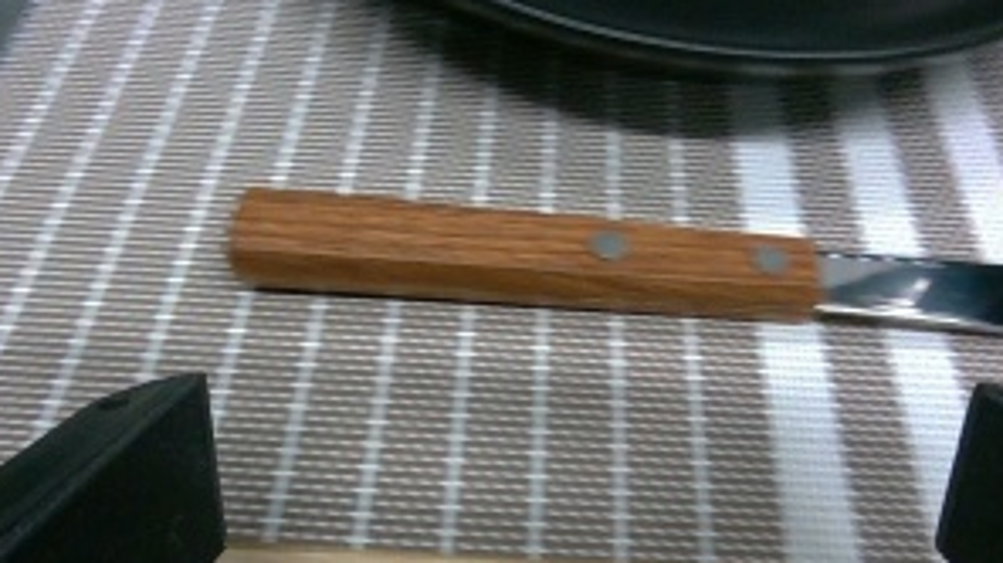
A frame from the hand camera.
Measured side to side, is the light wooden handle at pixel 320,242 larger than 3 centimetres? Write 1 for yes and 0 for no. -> 0
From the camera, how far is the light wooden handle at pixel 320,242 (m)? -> I'd say 0.118 metres.
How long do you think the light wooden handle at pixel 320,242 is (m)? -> I'd say 0.095 metres.
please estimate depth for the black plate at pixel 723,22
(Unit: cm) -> Its depth is about 13.8 centimetres.
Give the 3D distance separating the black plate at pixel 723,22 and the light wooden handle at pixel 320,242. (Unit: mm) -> 87 millimetres
